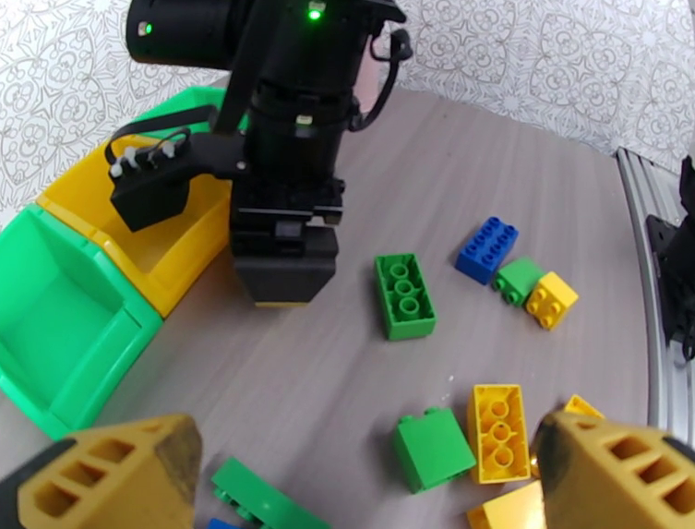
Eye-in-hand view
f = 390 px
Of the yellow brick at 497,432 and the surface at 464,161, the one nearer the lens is the yellow brick at 497,432.
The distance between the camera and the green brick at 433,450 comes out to 184mm.
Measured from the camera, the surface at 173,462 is 78mm away.
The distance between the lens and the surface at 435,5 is 527mm.
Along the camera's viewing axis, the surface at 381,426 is 224mm out.
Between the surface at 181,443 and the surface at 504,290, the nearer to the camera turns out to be the surface at 181,443.
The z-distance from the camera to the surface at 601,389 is 233mm.
